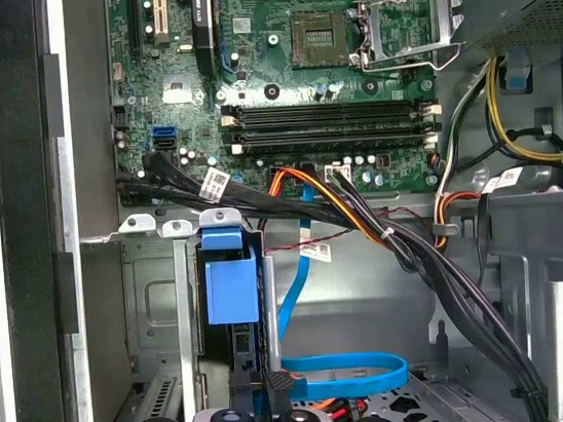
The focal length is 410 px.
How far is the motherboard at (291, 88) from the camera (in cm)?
31.1
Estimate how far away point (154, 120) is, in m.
0.31
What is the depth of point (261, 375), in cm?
17.0
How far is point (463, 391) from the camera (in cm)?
29.4
